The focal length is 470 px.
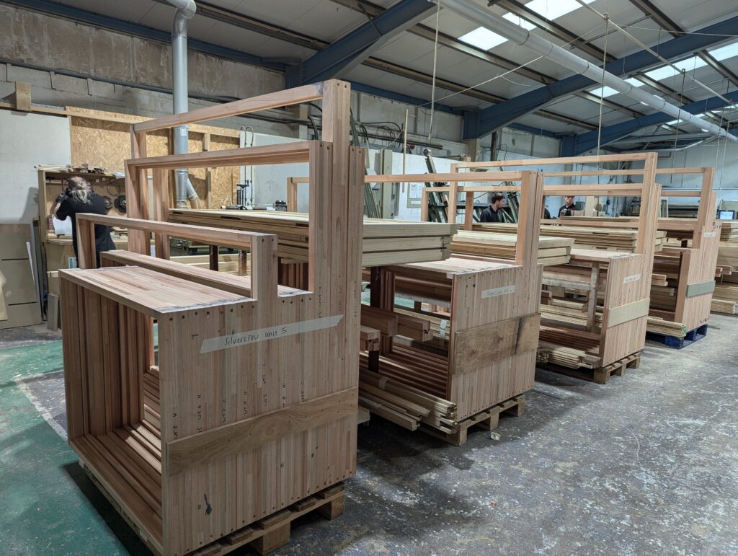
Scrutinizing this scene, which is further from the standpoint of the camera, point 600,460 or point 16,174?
point 16,174

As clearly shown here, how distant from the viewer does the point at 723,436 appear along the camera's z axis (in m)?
4.02

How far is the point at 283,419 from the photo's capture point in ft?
7.86

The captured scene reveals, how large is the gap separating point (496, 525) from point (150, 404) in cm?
257

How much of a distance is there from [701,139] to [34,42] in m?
22.3

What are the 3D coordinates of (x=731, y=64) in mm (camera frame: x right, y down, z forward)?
(10029, -5896, 13078)

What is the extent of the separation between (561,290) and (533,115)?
10.8 meters

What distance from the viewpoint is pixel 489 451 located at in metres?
3.61

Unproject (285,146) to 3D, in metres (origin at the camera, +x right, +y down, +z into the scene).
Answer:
(-0.41, -0.64, 2.29)

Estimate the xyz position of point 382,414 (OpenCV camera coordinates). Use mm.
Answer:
(100, 1020, 3545)

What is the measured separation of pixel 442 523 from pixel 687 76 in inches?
610

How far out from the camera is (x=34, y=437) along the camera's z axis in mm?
3547

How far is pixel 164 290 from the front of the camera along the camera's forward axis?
7.80 feet

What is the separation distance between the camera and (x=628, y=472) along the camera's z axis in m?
3.38

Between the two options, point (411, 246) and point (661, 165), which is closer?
point (411, 246)

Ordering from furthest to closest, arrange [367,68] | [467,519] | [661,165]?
[661,165]
[367,68]
[467,519]

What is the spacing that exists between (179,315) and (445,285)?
2617 millimetres

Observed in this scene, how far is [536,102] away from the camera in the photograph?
13.3 metres

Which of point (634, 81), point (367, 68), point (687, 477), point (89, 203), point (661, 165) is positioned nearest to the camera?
point (687, 477)

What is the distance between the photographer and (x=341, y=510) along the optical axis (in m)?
2.79

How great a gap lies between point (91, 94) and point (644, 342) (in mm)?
9353

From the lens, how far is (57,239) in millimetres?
6617

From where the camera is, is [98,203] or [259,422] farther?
[98,203]
